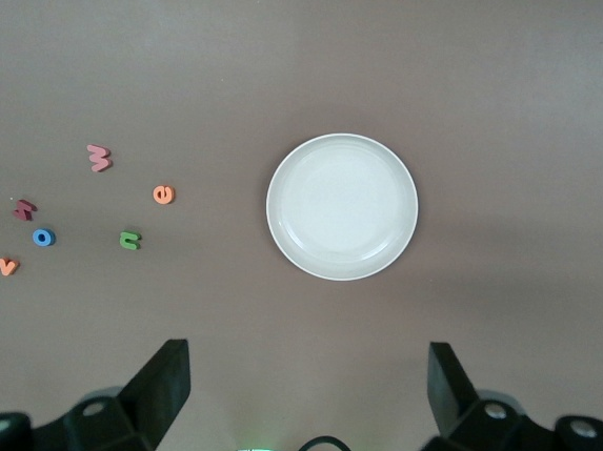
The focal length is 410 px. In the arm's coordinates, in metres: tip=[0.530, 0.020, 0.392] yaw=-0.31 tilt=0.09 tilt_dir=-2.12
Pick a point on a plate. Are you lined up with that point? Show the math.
Plate: pixel (342, 201)
Going straight down, the gripper lands at: (334, 190)
Offset right in the image ≈ 0.010 m
Offset up in the image ≈ -0.016 m
Image right, in the arm's axes = (cos(yaw), sin(yaw)) = (cos(-0.31), sin(-0.31)) = (0.952, -0.305)
Image up, in the arm's axes = (-sin(yaw), cos(yaw)) = (0.305, 0.952)
Move = offset right × image right + offset up × image up = 0.010 × (0.952, -0.305) + (-0.016) × (0.305, 0.952) = (0.005, -0.018) m
Goal = tip + move = (0.530, 0.020) + (0.005, -0.018) = (0.535, 0.002) m
Length of the move = √(0.005² + (-0.018)²) = 0.019 m
Lined up (within 0.02 m)? 0.019 < 0.02, so yes
